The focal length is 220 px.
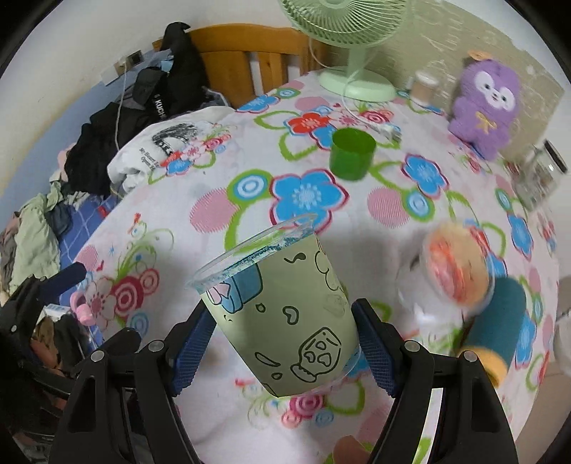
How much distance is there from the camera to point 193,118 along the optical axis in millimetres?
511

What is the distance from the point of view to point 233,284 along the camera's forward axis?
3.13 inches

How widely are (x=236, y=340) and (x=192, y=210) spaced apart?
0.20m

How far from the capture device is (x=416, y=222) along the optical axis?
0.712ft

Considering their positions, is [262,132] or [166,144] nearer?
[262,132]

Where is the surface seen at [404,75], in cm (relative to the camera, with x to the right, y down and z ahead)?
(28.1, -39.3, 34.0)

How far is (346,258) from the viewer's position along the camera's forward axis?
0.20 metres

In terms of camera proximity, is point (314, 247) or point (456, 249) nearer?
point (314, 247)

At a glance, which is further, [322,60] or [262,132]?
[322,60]

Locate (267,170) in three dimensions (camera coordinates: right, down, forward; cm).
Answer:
(-2.1, -9.1, 26.0)

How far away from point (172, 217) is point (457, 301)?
0.29 m

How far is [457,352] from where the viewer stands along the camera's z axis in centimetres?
15.1

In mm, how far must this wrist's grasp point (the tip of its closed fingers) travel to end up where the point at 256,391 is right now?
96

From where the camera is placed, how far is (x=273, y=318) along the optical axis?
0.257ft

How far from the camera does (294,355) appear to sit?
0.08 m

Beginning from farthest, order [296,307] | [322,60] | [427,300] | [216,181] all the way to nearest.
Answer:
[322,60], [216,181], [427,300], [296,307]

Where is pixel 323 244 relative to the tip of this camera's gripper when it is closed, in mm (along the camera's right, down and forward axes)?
(37, -36, 83)

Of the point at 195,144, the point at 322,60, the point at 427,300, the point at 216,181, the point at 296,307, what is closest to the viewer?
the point at 296,307

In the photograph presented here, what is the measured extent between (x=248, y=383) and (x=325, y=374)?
113 mm

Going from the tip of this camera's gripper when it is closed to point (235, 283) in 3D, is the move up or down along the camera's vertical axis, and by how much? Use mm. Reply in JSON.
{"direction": "up", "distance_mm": 22}

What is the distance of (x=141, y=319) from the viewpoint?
0.18 m

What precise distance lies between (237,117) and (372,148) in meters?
0.23

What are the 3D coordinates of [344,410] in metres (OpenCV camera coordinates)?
(0.052, 0.142, 0.143)

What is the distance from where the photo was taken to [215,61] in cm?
58.9

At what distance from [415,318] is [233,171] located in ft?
0.87

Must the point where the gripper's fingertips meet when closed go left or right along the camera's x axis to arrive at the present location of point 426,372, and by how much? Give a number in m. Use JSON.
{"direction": "right", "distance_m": 0.048}

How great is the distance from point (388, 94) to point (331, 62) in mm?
213
